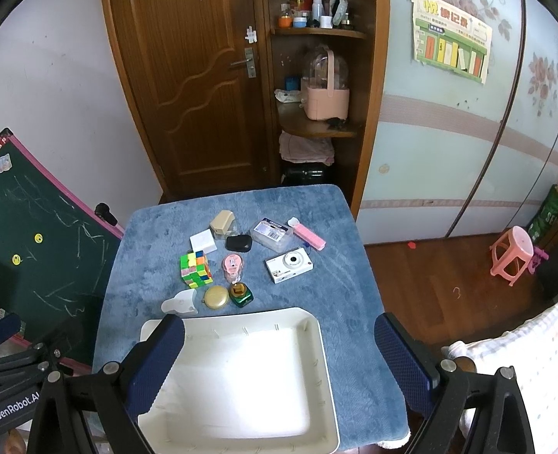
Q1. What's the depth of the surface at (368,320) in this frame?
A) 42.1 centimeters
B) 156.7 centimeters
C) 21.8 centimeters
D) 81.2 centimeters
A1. A

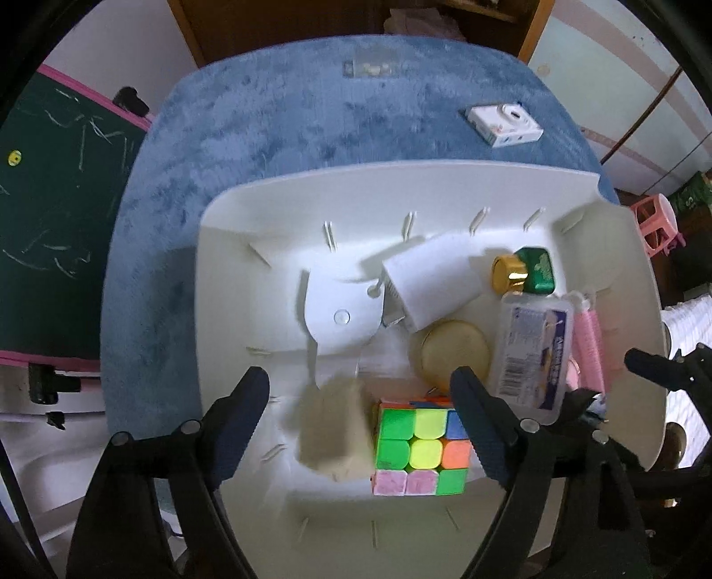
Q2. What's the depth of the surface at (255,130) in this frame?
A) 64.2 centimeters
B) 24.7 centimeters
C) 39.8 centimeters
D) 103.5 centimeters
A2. B

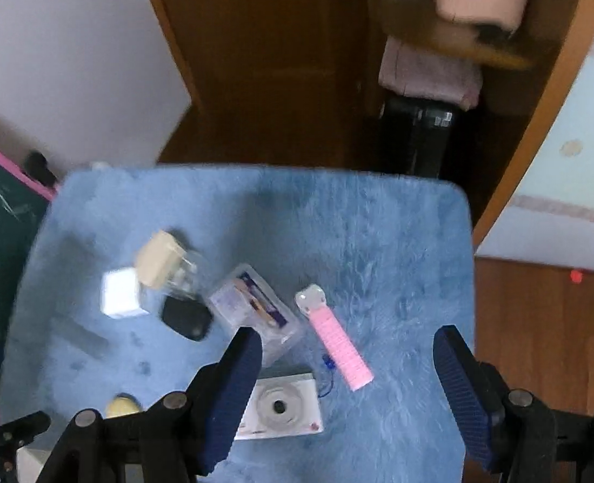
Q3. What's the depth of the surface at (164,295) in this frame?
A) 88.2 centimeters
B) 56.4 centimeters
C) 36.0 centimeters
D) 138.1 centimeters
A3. C

